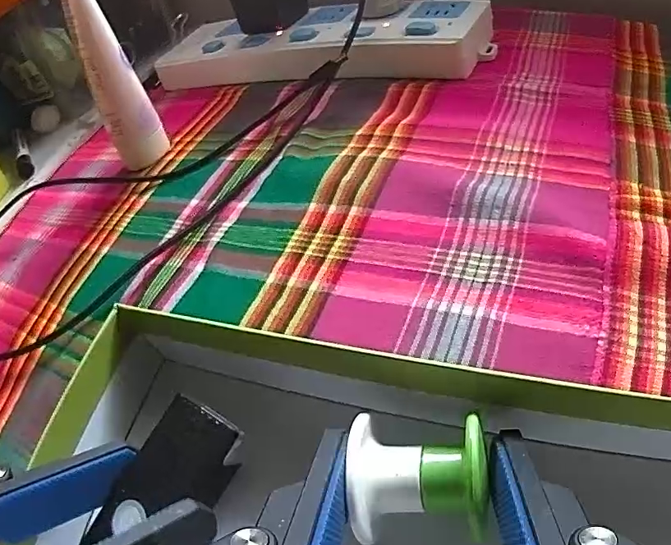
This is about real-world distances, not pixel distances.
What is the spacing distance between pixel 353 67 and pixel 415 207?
0.136 metres

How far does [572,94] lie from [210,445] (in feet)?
0.787

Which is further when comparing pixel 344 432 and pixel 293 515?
pixel 344 432

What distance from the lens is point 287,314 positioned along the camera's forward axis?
0.612 ft

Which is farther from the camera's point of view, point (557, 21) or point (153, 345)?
point (557, 21)

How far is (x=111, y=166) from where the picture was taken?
0.320 m

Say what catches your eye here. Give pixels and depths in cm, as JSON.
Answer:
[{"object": "white-green spool", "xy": [421, 475], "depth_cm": 10.4}]

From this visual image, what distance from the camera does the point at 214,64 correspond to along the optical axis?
0.344 metres

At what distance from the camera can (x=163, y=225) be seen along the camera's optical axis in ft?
0.827

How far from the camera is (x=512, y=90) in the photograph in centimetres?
25.1

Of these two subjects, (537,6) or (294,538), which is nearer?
(294,538)

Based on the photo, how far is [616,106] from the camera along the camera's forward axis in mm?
224

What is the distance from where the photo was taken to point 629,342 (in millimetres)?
140

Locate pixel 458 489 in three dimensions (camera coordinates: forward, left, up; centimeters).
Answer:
(10.1, -2.6, -4.7)

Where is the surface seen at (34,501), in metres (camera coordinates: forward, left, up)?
(0.113, 0.088, -0.060)

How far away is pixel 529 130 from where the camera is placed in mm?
223

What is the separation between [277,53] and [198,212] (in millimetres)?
133

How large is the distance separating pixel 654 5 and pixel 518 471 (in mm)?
402
